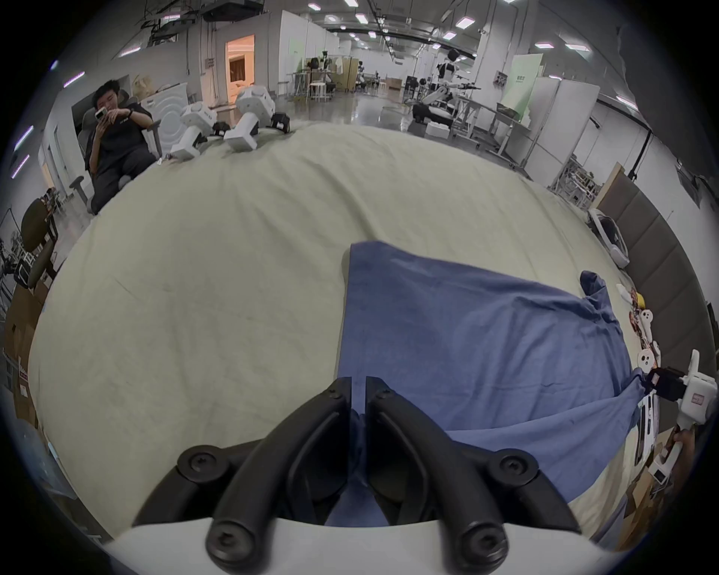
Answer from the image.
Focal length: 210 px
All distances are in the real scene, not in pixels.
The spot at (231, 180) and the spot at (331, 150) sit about 0.24 meters from each other.
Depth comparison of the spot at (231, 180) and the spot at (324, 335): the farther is the spot at (231, 180).
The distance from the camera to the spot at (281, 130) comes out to 0.51 meters.
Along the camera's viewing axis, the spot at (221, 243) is 0.23 meters out.
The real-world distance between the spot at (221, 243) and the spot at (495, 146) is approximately 4.63 meters.
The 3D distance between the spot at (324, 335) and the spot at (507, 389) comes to 0.19 meters.
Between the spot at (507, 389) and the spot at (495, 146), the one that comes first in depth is the spot at (507, 389).
